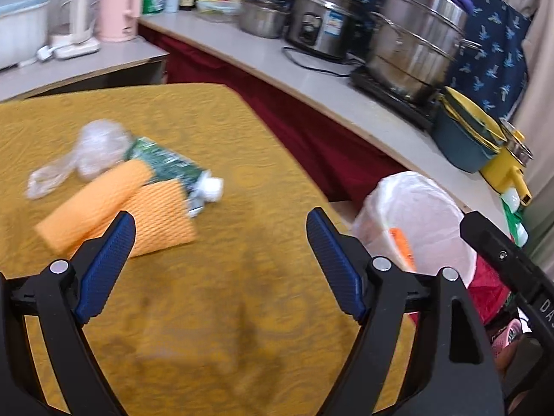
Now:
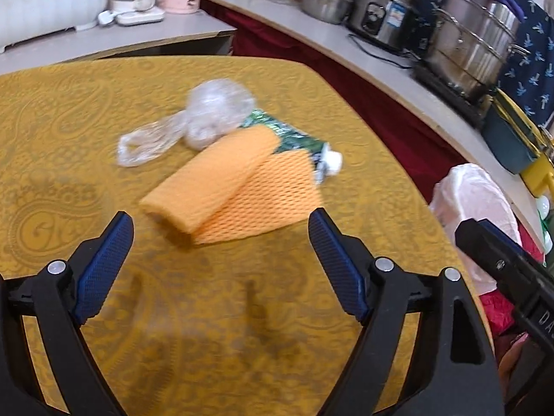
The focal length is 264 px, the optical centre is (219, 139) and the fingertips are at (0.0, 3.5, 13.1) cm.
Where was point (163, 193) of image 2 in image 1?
[49, 223]
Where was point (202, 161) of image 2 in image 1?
[83, 194]
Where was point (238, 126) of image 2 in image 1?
[120, 160]
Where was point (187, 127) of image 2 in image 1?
[77, 163]
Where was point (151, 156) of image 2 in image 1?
[49, 190]
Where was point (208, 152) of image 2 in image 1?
[90, 185]
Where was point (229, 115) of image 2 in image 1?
[106, 151]
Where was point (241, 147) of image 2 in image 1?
[114, 181]
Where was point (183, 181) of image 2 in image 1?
[65, 212]
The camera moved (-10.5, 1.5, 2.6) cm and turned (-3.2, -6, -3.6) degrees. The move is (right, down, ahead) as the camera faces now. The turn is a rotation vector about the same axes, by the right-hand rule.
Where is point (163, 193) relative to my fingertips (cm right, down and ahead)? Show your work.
Match in image 1: (49, 223)
Lens distortion: too large to triangulate
Estimated depth ≈ 19.9 cm
Right of the camera ≈ -4.3 cm
Down from the camera ≈ 4.2 cm
From the fingertips = (right, down, depth) - fingertips = (-4.3, 4.2, 19.9) - (0.0, 3.5, 13.1) = (-4.3, 0.7, 6.8) cm
Would the fingertips close on that exact spot? no
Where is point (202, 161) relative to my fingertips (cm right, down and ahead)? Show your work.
Match in image 1: (83, 194)
Lens distortion: too large to triangulate
Estimated depth ≈ 21.5 cm
Right of the camera = (x - centre x) · depth / focal length = (202 - 219) · 21.5 / 264 = -1.4 cm
Down from the camera = (y - centre y) · depth / focal length = (161 - 139) · 21.5 / 264 = 1.8 cm
From the fingertips = (right, down, depth) - fingertips = (-1.4, 1.8, 21.5) - (0.0, 3.5, 13.1) = (-1.4, -1.7, 8.4) cm
Would the fingertips close on that exact spot? no
